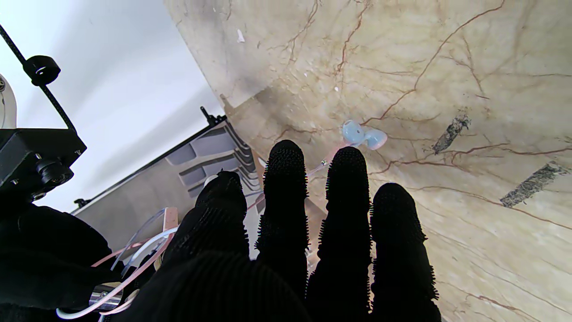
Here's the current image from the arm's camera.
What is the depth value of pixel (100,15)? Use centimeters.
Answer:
roughly 108.6 cm
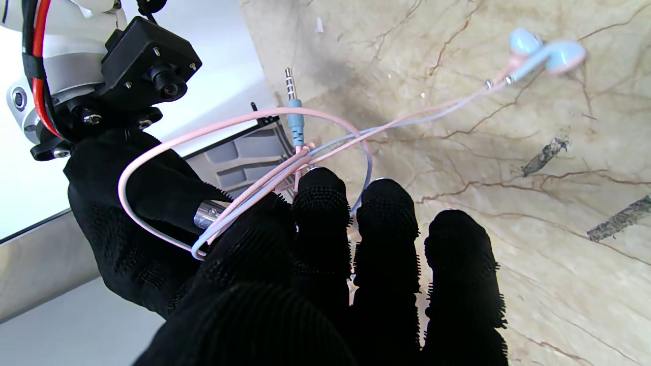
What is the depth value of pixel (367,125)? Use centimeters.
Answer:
roughly 38.7 cm
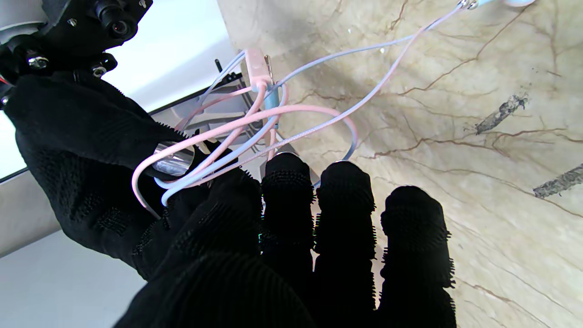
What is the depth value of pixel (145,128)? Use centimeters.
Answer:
roughly 10.1 cm
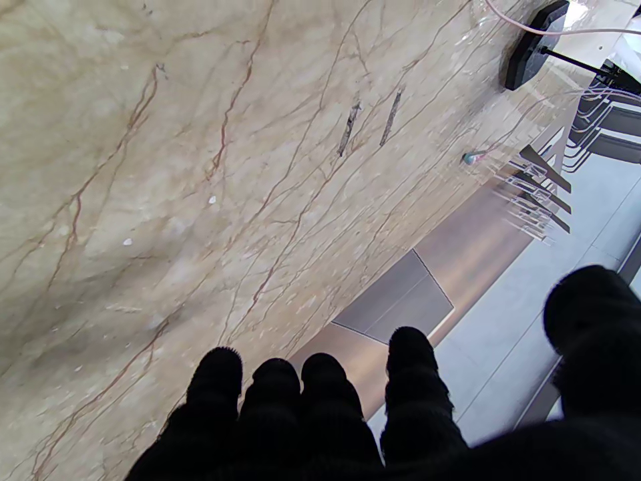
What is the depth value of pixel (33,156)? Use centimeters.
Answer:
roughly 13.4 cm
